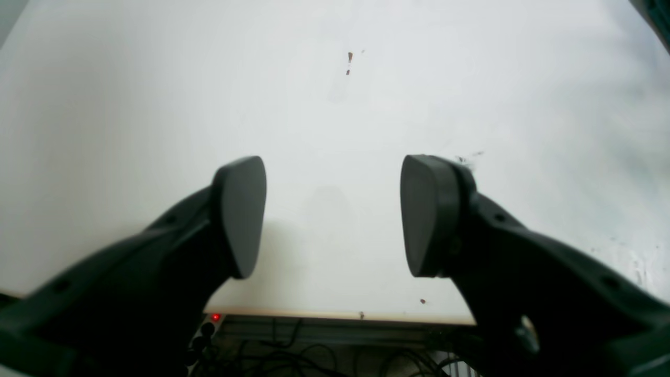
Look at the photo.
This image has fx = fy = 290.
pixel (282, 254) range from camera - 19cm
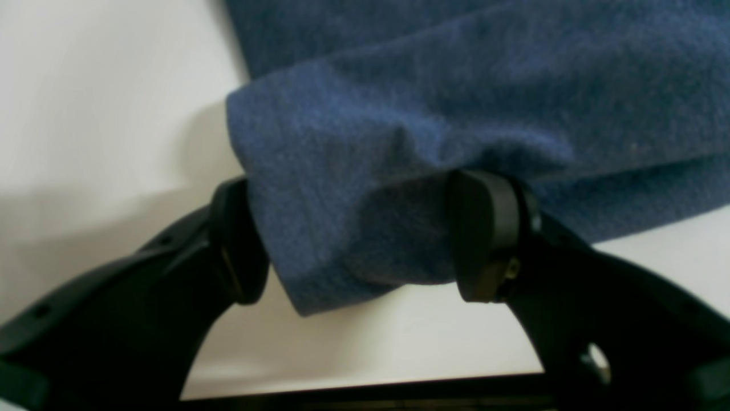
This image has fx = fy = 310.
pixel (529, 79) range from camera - 10cm
